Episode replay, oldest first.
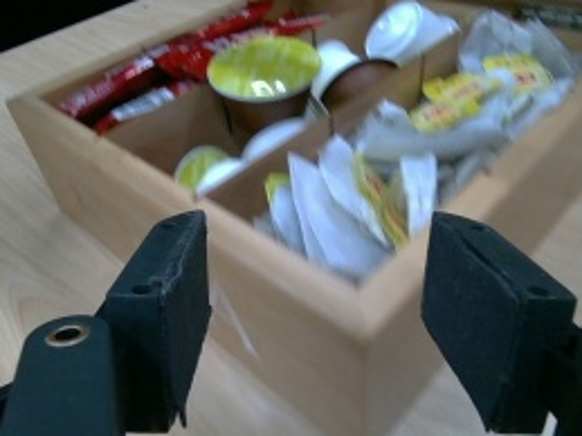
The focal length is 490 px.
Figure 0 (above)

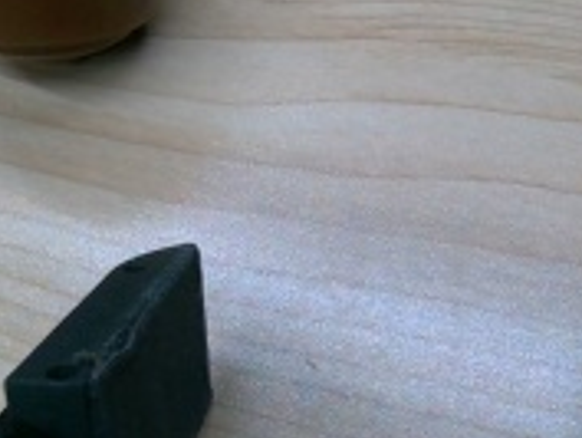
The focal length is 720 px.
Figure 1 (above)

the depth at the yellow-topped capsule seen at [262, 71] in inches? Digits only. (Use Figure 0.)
8.8

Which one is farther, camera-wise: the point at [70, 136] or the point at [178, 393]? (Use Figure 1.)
point at [70, 136]

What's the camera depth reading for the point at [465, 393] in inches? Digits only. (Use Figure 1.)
4.0

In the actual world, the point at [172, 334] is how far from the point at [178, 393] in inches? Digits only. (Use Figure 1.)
0.3

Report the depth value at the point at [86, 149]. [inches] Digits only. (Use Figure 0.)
8.0

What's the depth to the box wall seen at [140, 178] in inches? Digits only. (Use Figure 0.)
7.2

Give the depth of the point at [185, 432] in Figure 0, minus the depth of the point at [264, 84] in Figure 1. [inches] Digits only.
1.8

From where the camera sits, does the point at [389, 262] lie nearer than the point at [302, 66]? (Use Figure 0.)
yes

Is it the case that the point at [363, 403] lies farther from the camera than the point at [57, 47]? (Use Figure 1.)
no

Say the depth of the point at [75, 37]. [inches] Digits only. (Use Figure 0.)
20.8

